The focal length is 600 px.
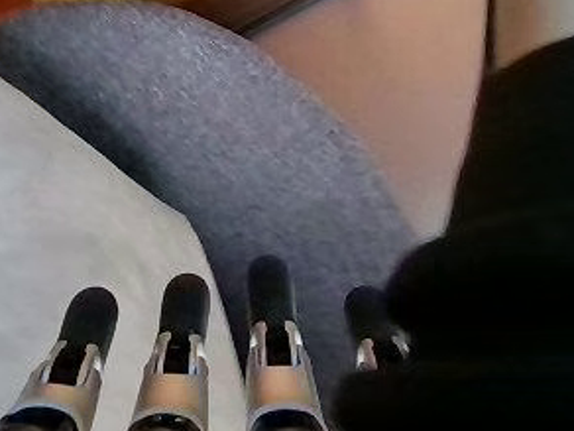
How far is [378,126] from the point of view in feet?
3.668

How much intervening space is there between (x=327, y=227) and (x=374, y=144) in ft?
1.116

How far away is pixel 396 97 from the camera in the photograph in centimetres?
112.9

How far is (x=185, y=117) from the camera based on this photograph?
70.4cm

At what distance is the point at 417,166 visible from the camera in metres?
1.060

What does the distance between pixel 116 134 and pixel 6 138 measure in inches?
11.69

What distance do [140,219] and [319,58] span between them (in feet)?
2.771

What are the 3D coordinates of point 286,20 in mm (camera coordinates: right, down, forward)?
(-1, -435, 1301)

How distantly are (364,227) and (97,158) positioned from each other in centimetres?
44.6

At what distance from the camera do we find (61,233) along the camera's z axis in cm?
38.6

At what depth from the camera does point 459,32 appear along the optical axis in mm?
1138

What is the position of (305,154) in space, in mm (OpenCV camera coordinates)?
(24, -82, 792)

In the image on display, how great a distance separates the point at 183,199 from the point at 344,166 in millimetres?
222

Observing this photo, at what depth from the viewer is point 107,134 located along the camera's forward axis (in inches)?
26.48

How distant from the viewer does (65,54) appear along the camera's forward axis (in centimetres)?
59.8

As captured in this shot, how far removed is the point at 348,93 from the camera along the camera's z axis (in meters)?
1.171

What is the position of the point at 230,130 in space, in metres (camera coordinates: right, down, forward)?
(-0.069, -0.107, 0.740)

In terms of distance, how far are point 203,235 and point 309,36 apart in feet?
2.121
